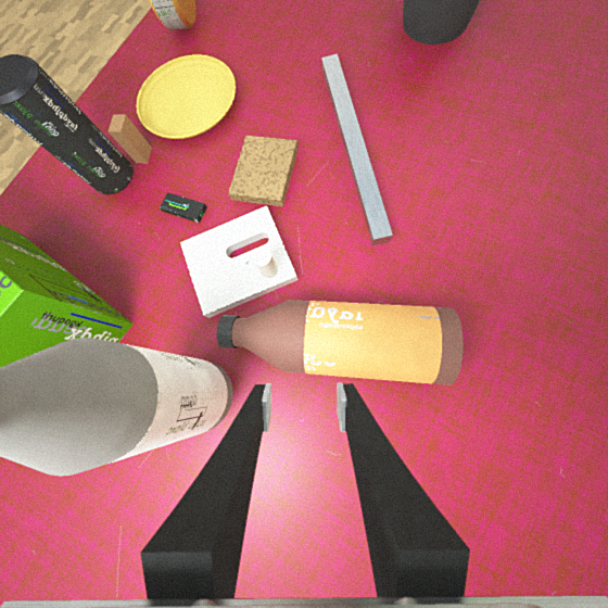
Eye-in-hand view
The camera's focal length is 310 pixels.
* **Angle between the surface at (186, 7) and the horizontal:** 89°
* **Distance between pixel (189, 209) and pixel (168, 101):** 17.1 centimetres
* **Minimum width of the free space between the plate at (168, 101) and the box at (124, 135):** 1.3 centimetres
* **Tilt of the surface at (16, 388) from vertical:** 26°
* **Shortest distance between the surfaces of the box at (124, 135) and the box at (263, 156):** 12.2 centimetres
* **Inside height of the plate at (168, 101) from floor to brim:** 0.9 centimetres
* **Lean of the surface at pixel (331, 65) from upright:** 89°
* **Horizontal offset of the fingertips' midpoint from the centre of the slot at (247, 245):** 16.8 centimetres
